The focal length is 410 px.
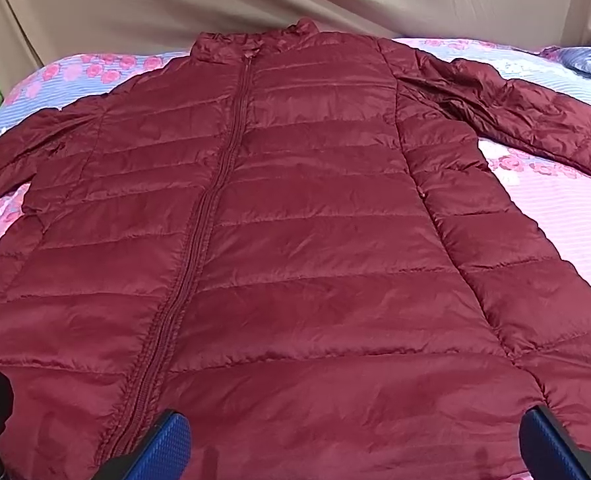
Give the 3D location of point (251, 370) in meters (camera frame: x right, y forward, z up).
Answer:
(-0.021, 0.180, -0.059)

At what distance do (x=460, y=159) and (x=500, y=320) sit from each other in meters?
0.191

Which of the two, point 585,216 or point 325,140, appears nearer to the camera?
point 585,216

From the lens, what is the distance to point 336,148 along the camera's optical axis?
1.276 feet

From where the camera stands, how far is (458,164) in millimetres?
347

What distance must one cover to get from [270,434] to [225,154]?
1.015ft

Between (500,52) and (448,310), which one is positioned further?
(500,52)

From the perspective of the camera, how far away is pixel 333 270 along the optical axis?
0.247m

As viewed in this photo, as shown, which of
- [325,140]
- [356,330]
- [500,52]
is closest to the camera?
[356,330]

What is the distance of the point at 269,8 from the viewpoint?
592 mm

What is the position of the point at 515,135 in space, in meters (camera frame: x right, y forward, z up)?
(0.239, 0.399, 0.125)

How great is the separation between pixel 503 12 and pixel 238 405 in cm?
73.4

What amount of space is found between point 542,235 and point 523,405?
0.166 meters

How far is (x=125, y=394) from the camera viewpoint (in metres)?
0.180

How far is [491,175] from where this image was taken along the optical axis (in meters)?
0.344

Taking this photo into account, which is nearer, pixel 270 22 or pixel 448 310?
pixel 448 310

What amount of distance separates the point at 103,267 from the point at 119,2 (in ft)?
1.772

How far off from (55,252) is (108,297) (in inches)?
3.81

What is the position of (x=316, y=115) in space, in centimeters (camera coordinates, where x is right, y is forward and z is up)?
(2.1, 44.7, 14.2)

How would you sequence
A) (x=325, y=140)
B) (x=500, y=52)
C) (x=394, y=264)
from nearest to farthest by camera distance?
1. (x=394, y=264)
2. (x=325, y=140)
3. (x=500, y=52)

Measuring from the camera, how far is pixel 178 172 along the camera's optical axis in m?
0.377

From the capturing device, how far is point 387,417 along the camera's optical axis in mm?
152

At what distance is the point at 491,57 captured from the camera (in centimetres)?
56.1
